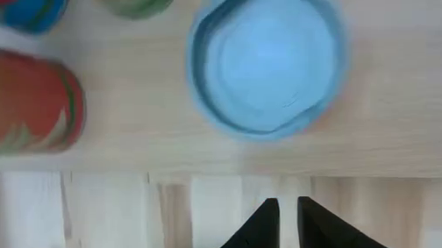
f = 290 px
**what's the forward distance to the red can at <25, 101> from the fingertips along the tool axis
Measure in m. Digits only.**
0.061

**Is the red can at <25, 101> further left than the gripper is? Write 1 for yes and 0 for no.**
1

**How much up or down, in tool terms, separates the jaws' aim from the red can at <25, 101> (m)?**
0.033 up

